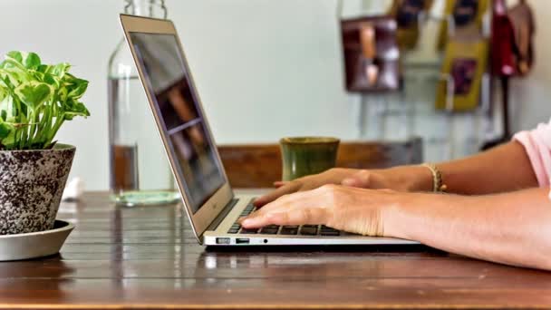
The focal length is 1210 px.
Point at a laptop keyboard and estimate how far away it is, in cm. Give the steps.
Position in the image: (283, 227)
Opposite edges: (232, 225), (340, 233)
Span in pixels = √((340 - 232)² + (233 - 225)²) = 108 px
Actual span ≈ 10.6 cm
Depth = focal length · actual span / span in pixels = 1210 · 10.6 / 108 = 118.8 cm
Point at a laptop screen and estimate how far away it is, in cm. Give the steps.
Position in the image: (178, 114)
Opposite edges: (151, 34), (207, 198)
Span in pixels = √((207 - 151)² + (198 - 34)²) = 173 px
Actual span ≈ 18.3 cm
Depth = focal length · actual span / span in pixels = 1210 · 18.3 / 173 = 128.0 cm
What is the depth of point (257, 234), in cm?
115.1
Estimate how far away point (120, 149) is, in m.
1.522
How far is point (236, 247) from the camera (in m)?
1.156
